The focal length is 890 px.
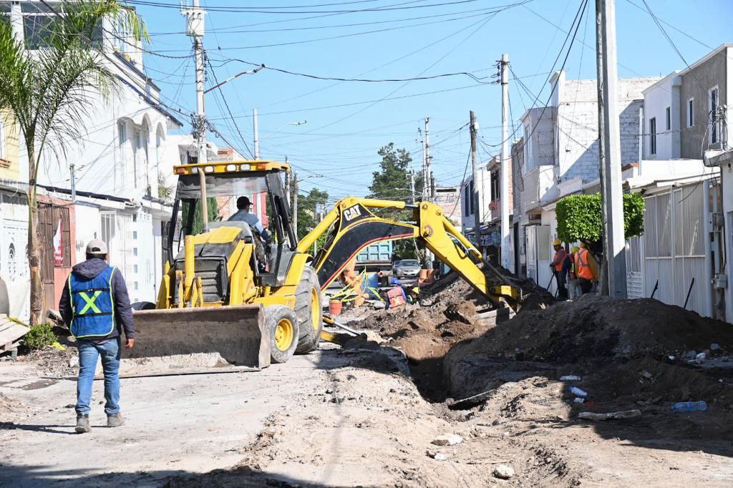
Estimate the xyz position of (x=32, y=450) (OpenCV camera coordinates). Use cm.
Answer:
(-277, 171, 737)

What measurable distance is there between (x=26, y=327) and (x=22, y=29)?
822 cm

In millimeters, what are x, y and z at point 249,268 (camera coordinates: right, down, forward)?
(-1767, 373, 13430)

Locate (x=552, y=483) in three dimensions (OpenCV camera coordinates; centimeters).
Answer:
(142, 183, 681)

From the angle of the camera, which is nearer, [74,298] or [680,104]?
[74,298]

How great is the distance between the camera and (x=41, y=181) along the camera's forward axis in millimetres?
24891

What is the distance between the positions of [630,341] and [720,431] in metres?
6.05

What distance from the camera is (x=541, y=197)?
37219 millimetres

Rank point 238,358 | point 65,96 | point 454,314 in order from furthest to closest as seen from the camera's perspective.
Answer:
point 454,314
point 65,96
point 238,358

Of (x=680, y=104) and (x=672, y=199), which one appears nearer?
(x=672, y=199)

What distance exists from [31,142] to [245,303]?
18.4 ft

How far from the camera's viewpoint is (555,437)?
8.24m

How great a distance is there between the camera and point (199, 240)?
1288 centimetres

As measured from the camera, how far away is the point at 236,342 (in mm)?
12094

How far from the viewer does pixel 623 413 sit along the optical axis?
29.3ft

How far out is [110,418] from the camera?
844 centimetres

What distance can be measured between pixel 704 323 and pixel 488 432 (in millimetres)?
6878

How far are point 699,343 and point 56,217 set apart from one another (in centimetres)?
1544

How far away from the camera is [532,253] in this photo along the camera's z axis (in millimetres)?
37656

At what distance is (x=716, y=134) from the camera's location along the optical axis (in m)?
26.9

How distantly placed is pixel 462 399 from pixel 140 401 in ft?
14.6

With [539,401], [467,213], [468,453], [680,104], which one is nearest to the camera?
[468,453]

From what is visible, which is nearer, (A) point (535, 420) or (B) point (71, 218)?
(A) point (535, 420)
